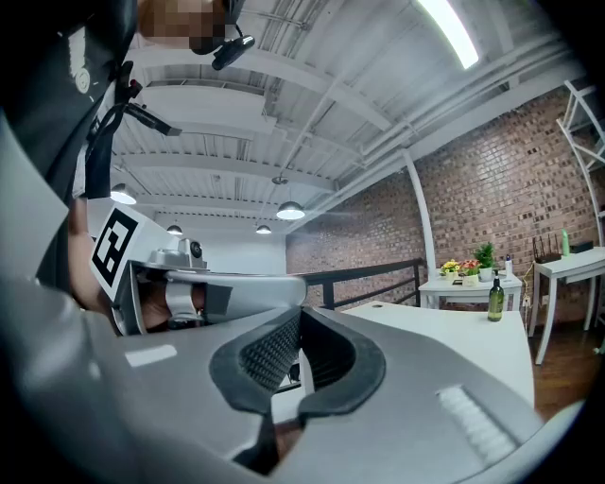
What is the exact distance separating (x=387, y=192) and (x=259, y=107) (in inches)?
82.41

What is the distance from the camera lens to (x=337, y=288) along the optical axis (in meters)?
3.00

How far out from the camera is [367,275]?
107.7 cm

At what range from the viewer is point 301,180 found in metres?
2.74

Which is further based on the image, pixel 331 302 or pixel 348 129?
pixel 348 129

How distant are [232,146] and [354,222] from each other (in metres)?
2.57

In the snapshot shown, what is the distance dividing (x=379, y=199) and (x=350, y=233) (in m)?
0.88

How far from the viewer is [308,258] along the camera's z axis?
4279 mm

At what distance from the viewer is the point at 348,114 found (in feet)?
5.00

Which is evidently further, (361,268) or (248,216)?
(248,216)

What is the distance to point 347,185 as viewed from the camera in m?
2.64

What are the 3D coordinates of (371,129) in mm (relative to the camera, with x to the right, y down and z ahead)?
(1032, -1635, 1738)

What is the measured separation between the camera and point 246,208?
3.96 m

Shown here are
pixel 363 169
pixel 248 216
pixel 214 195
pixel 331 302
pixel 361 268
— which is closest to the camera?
pixel 331 302

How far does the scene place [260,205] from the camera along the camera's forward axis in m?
4.16

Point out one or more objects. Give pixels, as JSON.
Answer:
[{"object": "green bottle", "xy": [496, 298]}]

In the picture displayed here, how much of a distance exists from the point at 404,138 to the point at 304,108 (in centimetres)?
133.0

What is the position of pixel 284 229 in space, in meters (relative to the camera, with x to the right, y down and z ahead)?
(-0.754, -0.349, 5.502)
